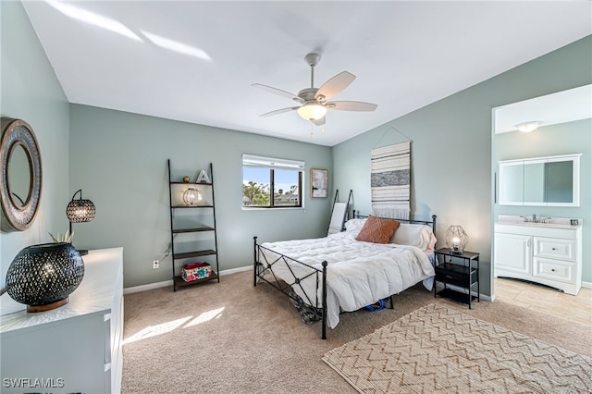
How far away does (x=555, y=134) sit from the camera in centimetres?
362

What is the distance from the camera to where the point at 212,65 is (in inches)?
93.1

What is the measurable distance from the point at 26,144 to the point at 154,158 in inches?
79.5

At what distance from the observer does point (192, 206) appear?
3678 mm

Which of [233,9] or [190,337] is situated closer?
[233,9]

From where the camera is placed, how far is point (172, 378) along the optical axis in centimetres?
178

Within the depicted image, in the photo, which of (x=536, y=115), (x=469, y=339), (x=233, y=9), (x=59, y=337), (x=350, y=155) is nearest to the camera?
(x=59, y=337)

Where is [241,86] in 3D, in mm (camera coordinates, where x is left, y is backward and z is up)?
(636, -2777, 1300)

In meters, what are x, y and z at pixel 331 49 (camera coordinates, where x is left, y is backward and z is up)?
(-0.33, -2.20, 1.37)

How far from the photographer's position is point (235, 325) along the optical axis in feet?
8.21

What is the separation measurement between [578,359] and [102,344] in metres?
3.41

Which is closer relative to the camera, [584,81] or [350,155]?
[584,81]

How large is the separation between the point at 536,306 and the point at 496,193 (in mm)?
2032

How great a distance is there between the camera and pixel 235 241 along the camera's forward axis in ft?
13.9

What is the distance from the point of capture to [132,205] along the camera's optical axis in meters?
3.38

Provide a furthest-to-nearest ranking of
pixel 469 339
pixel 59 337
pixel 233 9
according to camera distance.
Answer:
1. pixel 469 339
2. pixel 233 9
3. pixel 59 337

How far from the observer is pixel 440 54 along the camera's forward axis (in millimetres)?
2406

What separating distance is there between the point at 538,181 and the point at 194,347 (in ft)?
17.5

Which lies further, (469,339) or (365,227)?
(365,227)

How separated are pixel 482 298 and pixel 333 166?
3.56 m

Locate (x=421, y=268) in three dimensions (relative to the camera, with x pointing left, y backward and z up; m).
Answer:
(-1.60, -3.02, -0.92)

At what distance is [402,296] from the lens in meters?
3.21

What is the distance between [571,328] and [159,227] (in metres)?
5.06
